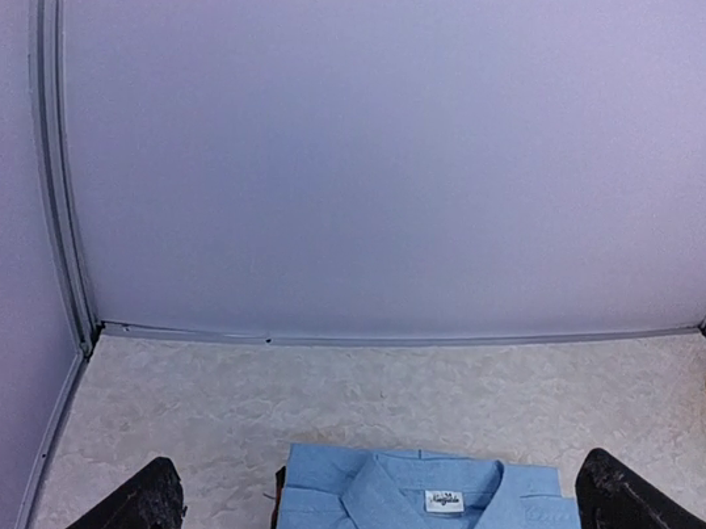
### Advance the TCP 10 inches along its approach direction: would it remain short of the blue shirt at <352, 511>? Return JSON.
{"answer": false}

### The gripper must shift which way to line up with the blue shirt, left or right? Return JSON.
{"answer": "left"}

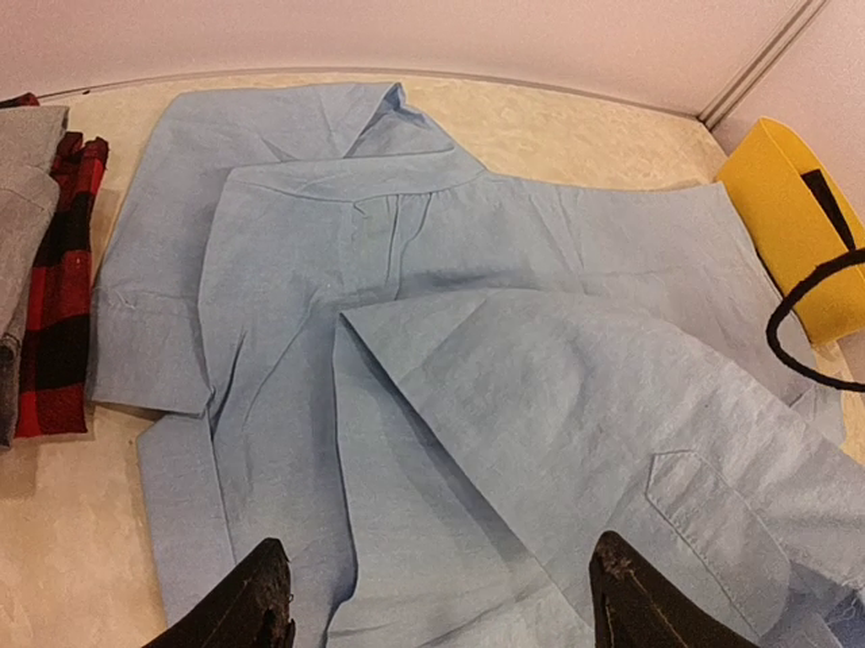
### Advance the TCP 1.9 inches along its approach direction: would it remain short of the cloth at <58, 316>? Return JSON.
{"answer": true}

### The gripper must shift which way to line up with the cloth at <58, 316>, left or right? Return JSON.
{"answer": "left"}

